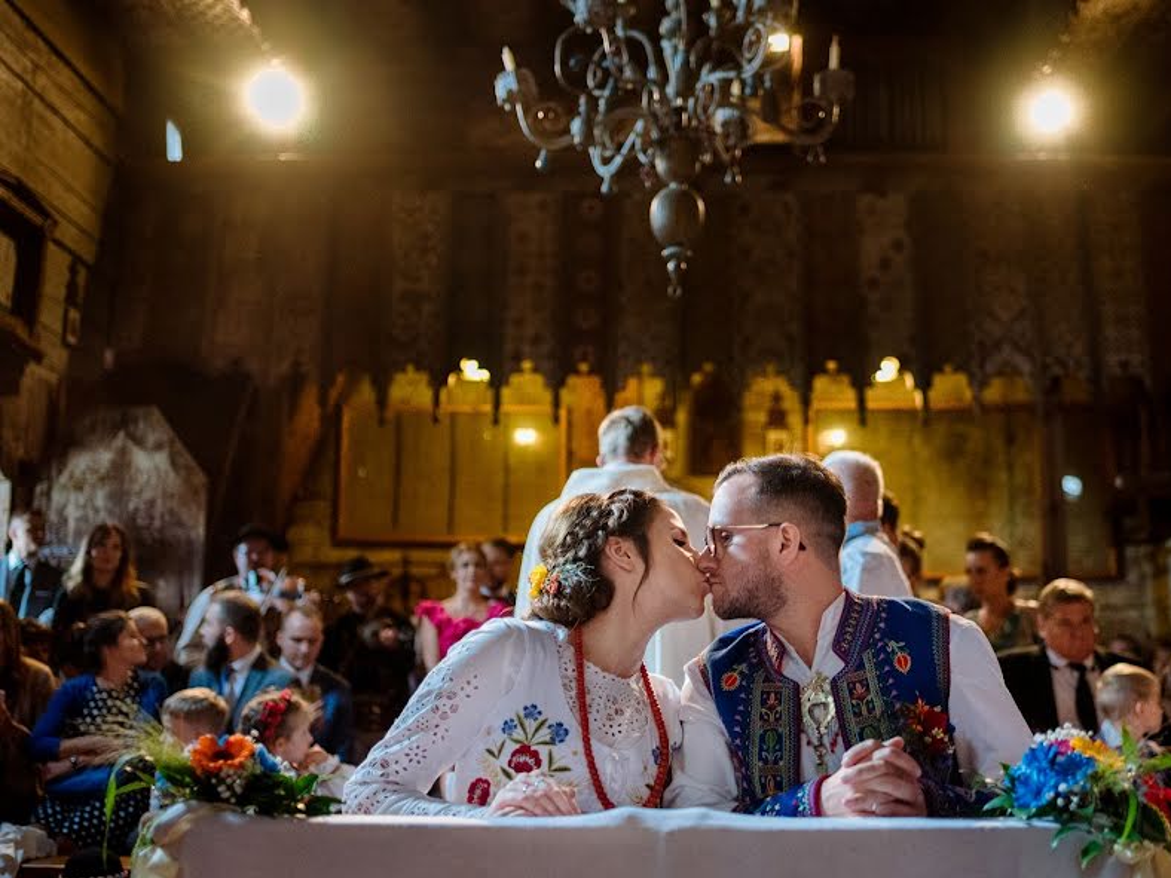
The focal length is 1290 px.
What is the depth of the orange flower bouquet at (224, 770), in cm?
202.5
